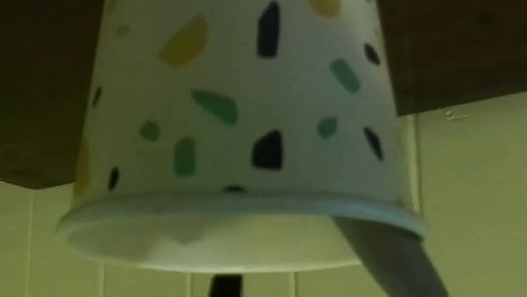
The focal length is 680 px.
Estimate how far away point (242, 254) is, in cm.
20.9
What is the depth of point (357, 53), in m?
0.15
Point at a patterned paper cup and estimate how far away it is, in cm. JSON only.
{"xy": [243, 140], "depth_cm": 13.6}
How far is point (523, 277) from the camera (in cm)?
36.4
